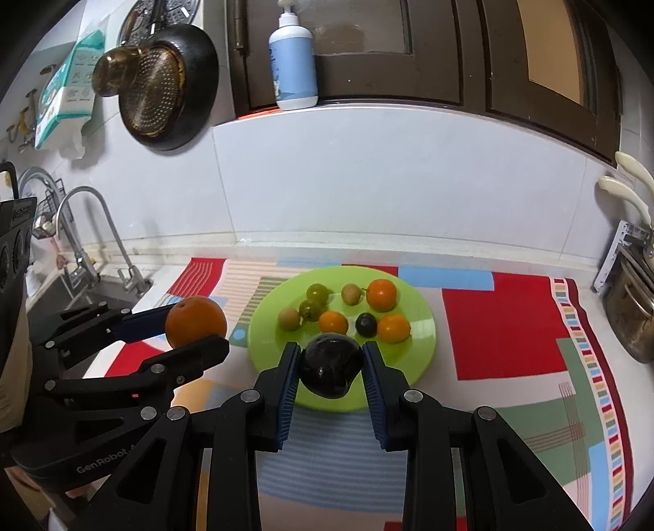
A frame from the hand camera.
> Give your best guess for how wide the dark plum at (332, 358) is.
0.025 metres.
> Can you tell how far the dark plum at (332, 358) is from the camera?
0.104 metres.
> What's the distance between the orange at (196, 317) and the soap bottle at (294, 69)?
0.320 metres.
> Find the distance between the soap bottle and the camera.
0.240 metres.
